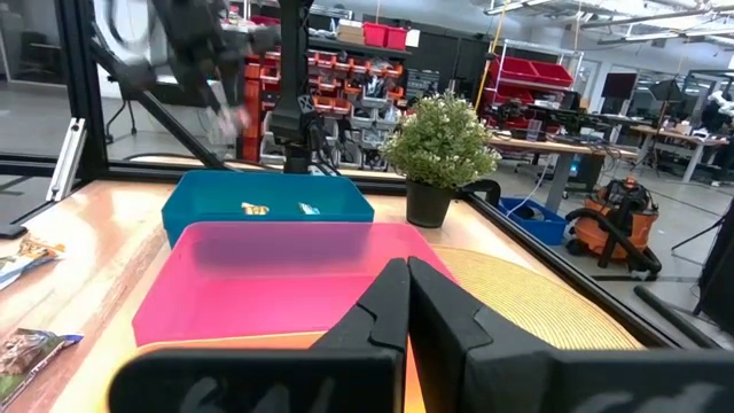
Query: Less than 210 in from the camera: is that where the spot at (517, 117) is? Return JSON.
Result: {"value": true}
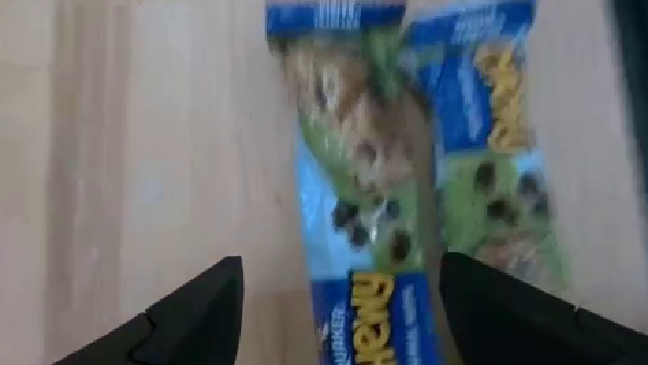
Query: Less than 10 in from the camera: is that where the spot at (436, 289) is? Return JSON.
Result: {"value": true}
